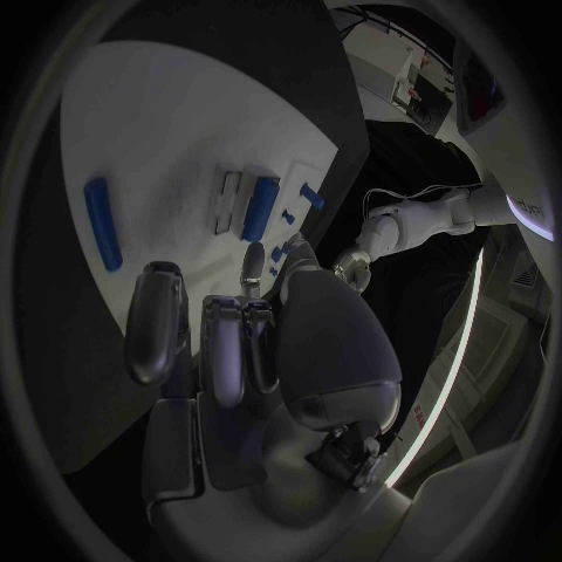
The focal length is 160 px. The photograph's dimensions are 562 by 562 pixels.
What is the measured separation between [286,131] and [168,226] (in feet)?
0.493

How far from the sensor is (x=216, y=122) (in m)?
0.091

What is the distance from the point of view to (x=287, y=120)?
14.1 centimetres

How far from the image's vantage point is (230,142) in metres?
0.112

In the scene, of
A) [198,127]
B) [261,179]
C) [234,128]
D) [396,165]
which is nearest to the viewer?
[198,127]

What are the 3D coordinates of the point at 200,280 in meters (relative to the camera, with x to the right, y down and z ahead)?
(-0.100, 0.000, 0.193)

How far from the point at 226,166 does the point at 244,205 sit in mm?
40

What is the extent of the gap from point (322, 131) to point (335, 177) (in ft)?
0.652

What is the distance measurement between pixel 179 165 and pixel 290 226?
26.4cm

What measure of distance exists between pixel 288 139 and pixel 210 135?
4.19 inches

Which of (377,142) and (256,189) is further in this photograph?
(377,142)

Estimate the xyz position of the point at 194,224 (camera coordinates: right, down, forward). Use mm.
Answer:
(-79, -43, 136)

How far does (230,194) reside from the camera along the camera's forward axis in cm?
13.7

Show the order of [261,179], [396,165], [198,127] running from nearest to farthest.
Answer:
[198,127], [261,179], [396,165]

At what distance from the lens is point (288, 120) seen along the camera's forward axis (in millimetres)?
142

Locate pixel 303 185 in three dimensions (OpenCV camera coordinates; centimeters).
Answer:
(4.6, -13.0, 25.0)

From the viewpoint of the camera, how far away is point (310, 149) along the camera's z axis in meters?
0.211

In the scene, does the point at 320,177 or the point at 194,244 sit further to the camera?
the point at 320,177

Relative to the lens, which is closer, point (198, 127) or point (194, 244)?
point (198, 127)

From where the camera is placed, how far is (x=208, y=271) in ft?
0.643

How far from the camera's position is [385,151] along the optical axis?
2.959ft

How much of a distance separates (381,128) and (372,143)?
147mm

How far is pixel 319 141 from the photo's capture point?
0.696ft
